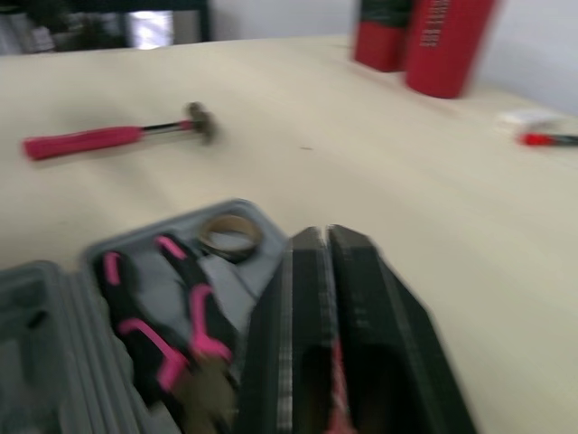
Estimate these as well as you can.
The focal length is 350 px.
| further back: the point at (388, 290) or the point at (141, 188) | The point at (141, 188) |
| the point at (189, 360) distance from lens | 6.4 inches |
| closer to viewer the point at (142, 224) vs the point at (547, 146) | The point at (142, 224) |
| the point at (135, 294) camera distance | 7.6 inches |
| range to the point at (243, 209) | 9.8 inches |
